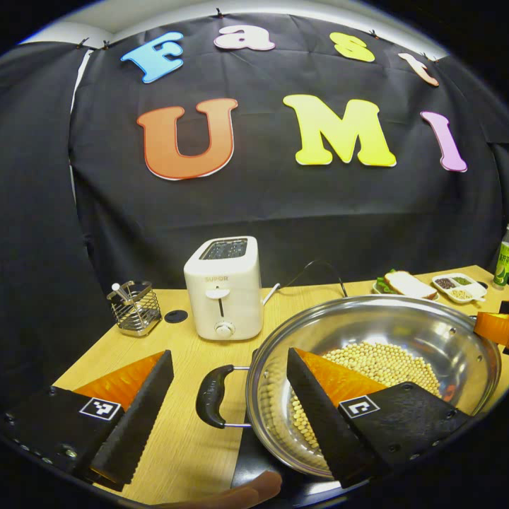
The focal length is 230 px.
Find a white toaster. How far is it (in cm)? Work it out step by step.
Position in the image: (221, 266)
Opposite edges: (188, 292), (260, 286)
Span in pixels = √((260 - 188)² + (292 - 286)²) = 72 px
True span ≈ 11.0 cm
Distance from the camera = focal length × true span / span in pixels = 230 × 11.0 / 72 = 35.1 cm
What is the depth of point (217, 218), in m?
0.58
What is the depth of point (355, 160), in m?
0.53
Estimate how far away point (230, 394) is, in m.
0.24
